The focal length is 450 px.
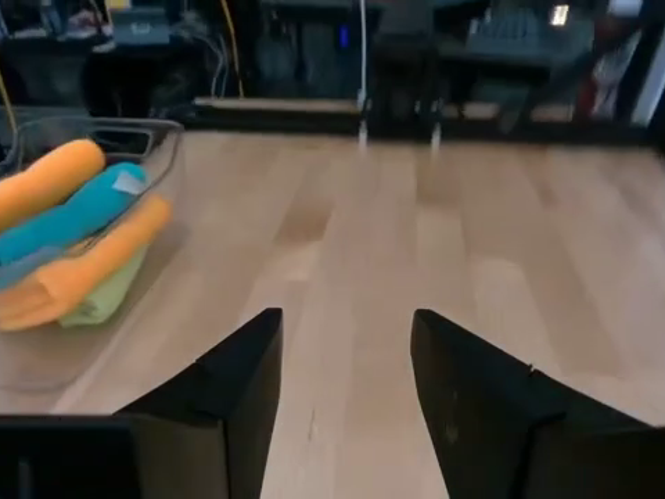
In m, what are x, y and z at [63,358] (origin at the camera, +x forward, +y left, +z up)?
(0.317, 0.198, -0.080)

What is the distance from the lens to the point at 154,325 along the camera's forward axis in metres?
0.346

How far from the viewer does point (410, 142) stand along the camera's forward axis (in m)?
0.660

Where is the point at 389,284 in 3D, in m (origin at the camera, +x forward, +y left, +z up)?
(0.388, -0.049, -0.030)

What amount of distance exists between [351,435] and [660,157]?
1.931 ft

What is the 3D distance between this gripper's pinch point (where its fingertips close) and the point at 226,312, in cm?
26.7

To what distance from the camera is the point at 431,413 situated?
0.298 feet

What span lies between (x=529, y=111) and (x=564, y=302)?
1.337 feet

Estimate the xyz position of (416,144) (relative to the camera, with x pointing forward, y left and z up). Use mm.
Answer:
(649, -119, 149)

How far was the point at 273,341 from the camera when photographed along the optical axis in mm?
84

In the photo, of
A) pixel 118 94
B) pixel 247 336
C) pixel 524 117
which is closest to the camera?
pixel 247 336

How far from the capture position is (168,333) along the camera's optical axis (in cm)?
33.9

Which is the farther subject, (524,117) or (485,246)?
(524,117)

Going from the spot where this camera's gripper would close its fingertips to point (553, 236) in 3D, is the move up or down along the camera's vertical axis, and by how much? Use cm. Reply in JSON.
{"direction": "up", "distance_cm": 3.3}

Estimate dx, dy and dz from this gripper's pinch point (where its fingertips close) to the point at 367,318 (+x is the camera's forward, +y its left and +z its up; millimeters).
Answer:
(245, -23, -34)

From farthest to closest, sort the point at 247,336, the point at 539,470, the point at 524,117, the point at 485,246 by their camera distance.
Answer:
the point at 524,117, the point at 485,246, the point at 247,336, the point at 539,470

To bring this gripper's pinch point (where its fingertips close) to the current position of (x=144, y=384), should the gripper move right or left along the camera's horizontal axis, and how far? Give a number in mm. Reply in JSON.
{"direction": "left", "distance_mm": 134}

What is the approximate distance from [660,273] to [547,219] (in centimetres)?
11.1

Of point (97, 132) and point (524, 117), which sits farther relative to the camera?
point (524, 117)

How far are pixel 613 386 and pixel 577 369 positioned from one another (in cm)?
2.2

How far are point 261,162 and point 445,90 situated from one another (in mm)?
292

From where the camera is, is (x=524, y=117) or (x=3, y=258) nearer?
(x=3, y=258)

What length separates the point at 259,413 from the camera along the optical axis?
6.4 centimetres

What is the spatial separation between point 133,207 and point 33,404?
0.166 meters

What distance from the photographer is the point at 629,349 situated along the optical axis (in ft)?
1.076

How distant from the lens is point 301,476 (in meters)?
0.250

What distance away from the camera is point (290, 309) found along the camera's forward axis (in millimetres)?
362
